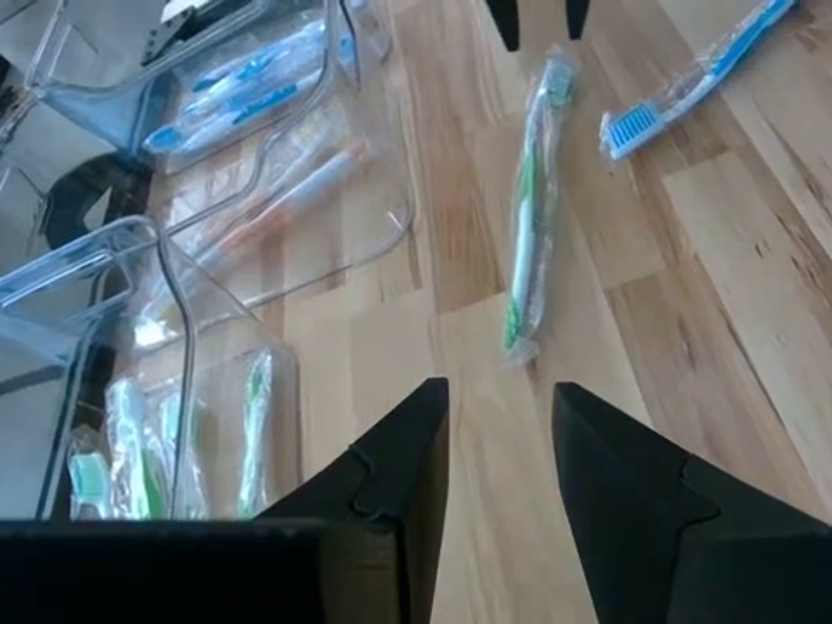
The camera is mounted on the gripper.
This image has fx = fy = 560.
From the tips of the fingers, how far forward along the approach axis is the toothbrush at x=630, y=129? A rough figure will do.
19 cm
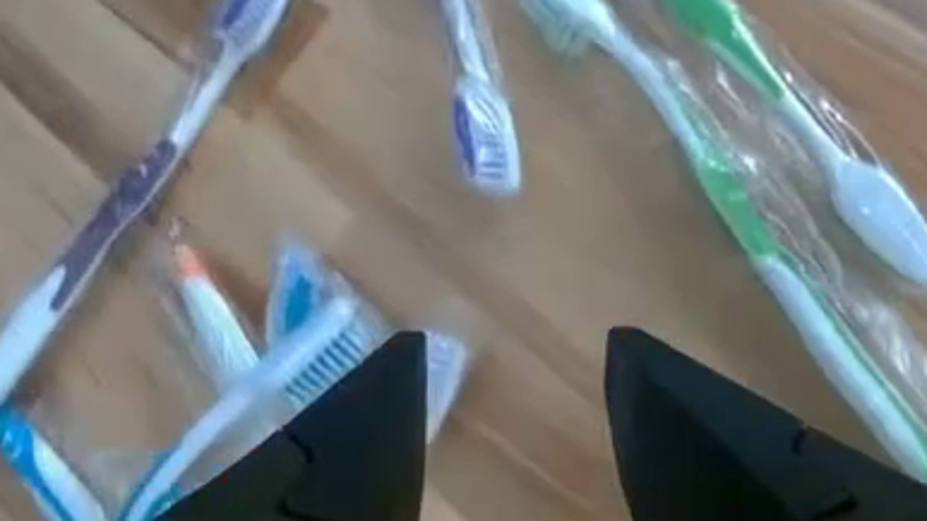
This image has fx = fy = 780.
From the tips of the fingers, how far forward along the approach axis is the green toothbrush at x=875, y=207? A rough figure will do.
7 cm
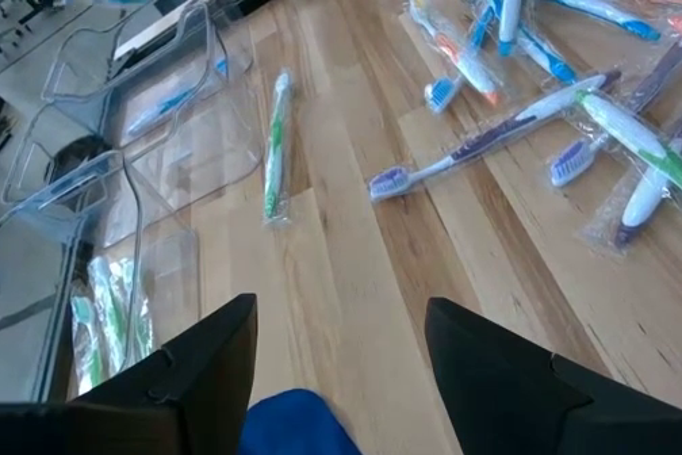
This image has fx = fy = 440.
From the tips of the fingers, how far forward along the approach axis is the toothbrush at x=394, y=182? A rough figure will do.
24 cm
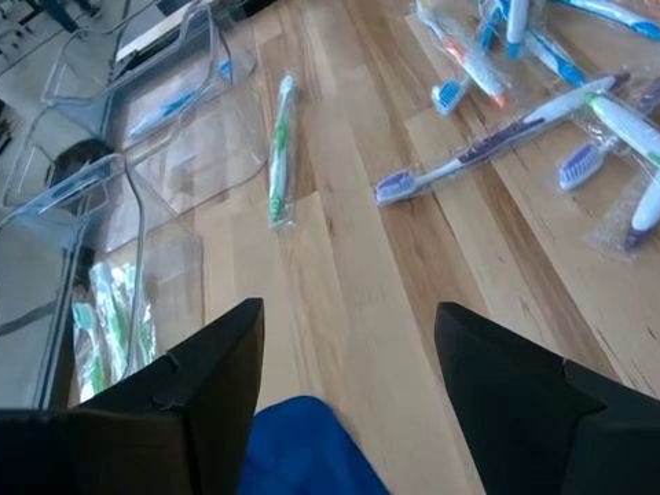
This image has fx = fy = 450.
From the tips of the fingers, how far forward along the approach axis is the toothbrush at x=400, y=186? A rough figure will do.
24 cm
